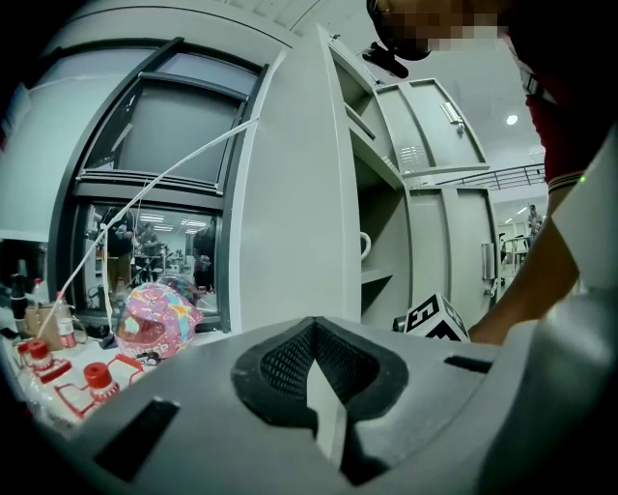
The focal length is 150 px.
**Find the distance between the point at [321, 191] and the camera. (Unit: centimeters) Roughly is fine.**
16

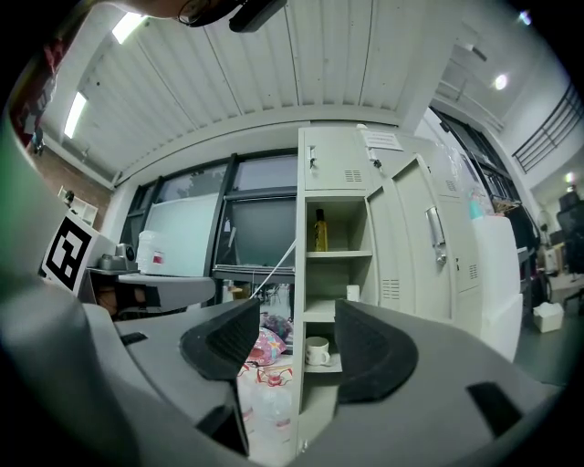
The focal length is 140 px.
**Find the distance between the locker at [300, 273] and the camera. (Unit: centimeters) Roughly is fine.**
45

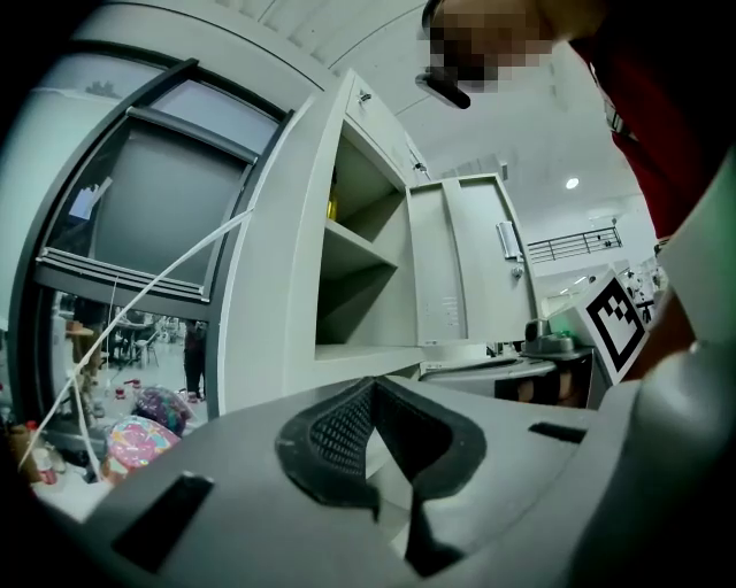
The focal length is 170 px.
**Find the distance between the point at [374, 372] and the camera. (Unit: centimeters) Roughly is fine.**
22

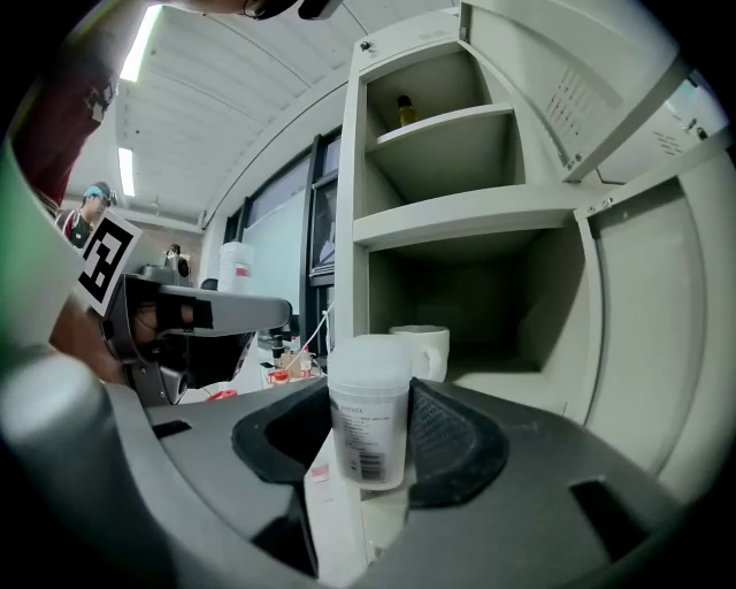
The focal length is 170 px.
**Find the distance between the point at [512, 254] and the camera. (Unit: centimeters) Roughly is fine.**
34

